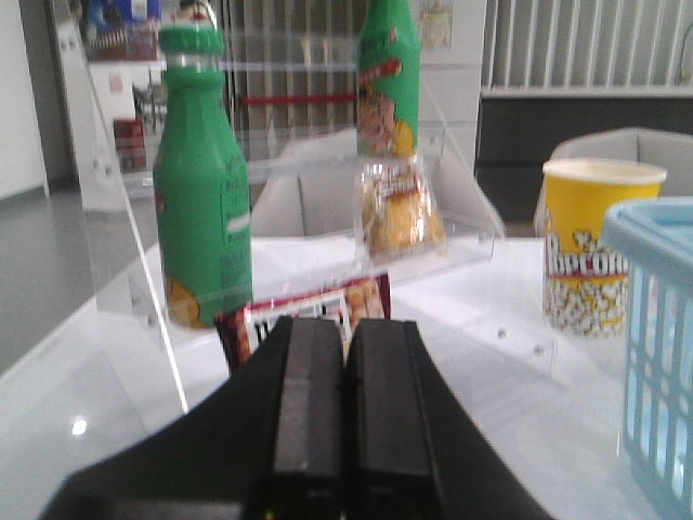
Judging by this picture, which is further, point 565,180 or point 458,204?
point 458,204

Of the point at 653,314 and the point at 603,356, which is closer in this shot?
the point at 653,314

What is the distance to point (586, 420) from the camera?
447mm

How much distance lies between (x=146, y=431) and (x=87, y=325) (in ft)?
0.77

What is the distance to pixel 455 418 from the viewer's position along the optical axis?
82mm

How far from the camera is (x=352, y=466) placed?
7.4 centimetres

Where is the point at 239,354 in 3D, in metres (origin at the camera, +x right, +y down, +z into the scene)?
(-0.071, 0.078, 0.349)

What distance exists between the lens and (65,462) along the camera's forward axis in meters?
0.40

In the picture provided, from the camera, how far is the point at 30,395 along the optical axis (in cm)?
48.2

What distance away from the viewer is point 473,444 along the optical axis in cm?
7.7

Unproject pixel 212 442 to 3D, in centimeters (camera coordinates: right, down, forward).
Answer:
(-1.8, 2.8, 7.2)

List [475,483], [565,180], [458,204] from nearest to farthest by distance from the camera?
[475,483], [565,180], [458,204]

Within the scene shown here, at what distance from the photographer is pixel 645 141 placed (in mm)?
1111

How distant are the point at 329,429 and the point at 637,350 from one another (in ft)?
1.16

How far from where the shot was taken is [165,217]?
36.8 cm

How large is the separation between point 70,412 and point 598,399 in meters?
0.46

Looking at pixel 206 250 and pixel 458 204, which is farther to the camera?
pixel 458 204

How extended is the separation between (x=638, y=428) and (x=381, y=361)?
1.177 ft

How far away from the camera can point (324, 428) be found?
7.9cm

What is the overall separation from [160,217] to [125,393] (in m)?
0.21

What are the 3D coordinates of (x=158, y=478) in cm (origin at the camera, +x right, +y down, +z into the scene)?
(-2.2, 2.8, 6.3)

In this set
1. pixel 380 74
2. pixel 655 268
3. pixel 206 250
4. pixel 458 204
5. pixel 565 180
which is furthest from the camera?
pixel 458 204

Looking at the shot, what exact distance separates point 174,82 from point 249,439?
320 millimetres
